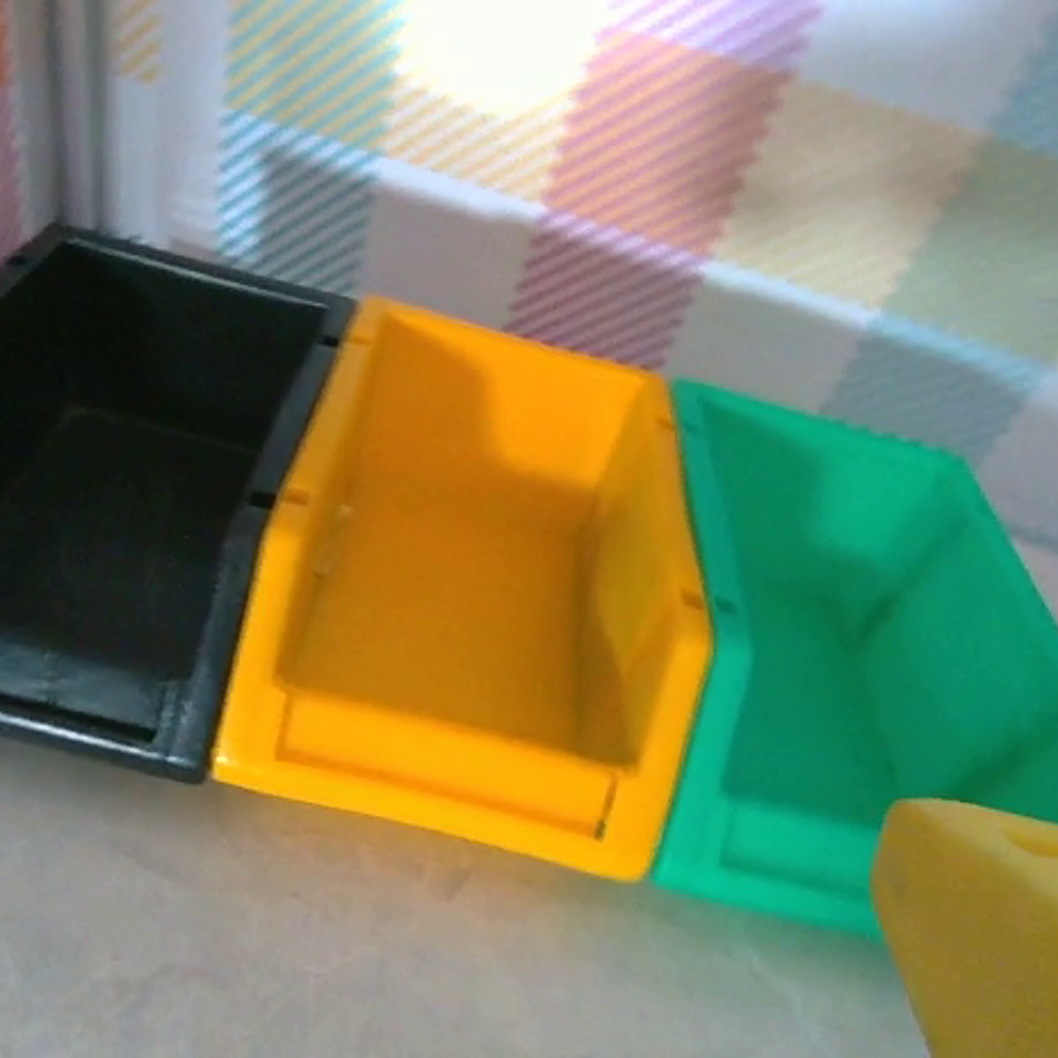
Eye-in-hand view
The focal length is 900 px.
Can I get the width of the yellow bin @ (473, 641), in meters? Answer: 0.120 m
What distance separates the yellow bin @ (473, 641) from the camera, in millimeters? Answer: 324 mm
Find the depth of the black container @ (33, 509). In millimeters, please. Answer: 331 mm
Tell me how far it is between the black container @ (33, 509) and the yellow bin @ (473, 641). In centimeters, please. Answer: 17.0 cm
